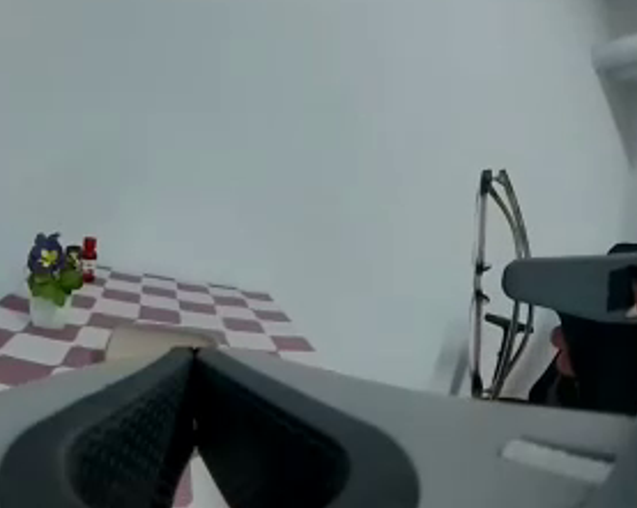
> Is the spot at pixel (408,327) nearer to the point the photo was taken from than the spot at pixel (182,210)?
no
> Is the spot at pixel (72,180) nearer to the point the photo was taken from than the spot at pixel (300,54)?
yes
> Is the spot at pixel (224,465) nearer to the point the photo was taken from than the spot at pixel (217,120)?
yes
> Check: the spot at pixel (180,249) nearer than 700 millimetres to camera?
no
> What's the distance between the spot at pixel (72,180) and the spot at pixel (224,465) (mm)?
~915 millimetres
